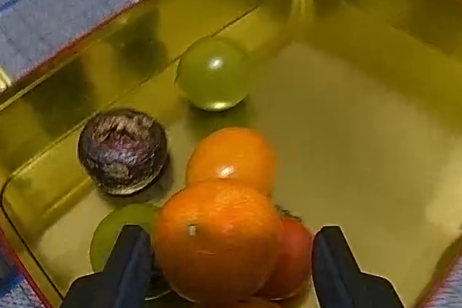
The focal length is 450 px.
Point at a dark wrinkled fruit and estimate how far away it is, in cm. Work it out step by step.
Pixel: (121, 142)
Edge pixels: (77, 151), (167, 151)
Size in pixels = 167 - 77 = 90 px
Real size ~ 3.9 cm
Distance from the camera = focal length * real size / size in pixels = 450 * 3.9 / 90 = 19.5 cm
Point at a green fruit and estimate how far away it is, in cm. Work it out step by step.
Pixel: (214, 69)
Edge pixels: (212, 36), (212, 110)
Size in pixels = 110 - 36 = 74 px
Real size ~ 3.5 cm
Distance from the camera = focal length * real size / size in pixels = 450 * 3.5 / 74 = 21.3 cm
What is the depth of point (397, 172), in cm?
19.6
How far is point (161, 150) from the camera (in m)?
0.197
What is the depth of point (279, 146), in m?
0.210
